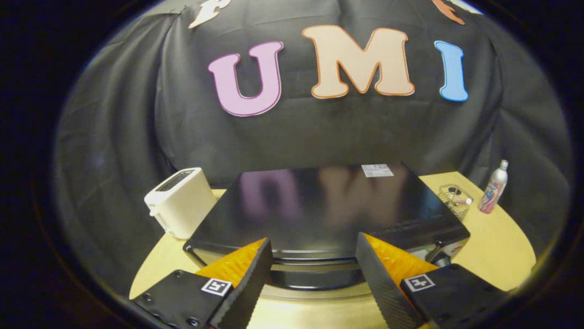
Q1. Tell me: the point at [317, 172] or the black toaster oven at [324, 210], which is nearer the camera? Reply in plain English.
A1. Going with the black toaster oven at [324, 210].

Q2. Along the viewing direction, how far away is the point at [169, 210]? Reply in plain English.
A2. Depth: 33.9 centimetres.

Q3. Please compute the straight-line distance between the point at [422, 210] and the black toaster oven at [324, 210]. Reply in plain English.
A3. 11.5 centimetres or so.

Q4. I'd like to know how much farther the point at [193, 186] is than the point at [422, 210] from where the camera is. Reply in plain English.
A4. It's 29.5 centimetres farther away.

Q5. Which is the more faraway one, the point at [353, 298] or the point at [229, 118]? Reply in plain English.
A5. the point at [229, 118]

